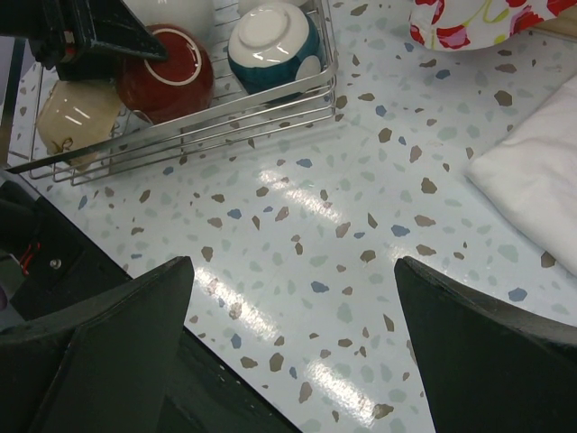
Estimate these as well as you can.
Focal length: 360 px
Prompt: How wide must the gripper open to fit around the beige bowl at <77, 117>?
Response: ~8.5 cm.

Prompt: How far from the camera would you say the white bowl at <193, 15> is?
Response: ~43.1 cm.

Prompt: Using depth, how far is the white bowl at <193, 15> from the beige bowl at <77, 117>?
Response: ~18.5 cm.

